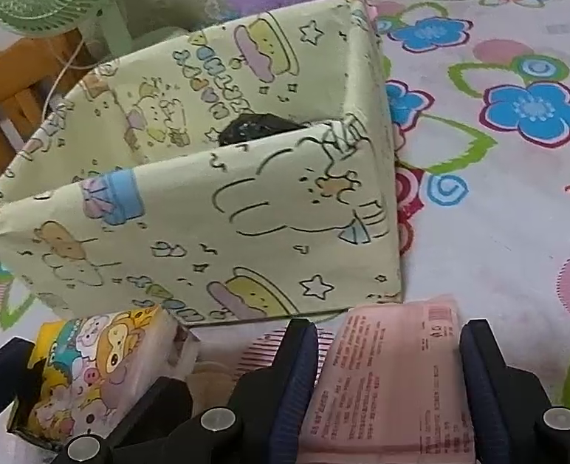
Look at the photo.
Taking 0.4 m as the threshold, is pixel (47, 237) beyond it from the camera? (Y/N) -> N
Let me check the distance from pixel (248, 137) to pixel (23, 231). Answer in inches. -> The distance is about 5.0 in.
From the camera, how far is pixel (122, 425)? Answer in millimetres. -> It's roughly 105 mm from the lens.
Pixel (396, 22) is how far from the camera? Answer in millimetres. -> Depth: 434 mm.
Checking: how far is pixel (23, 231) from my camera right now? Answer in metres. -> Around 0.179 m.
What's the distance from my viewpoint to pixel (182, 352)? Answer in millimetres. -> 141 mm from the camera.
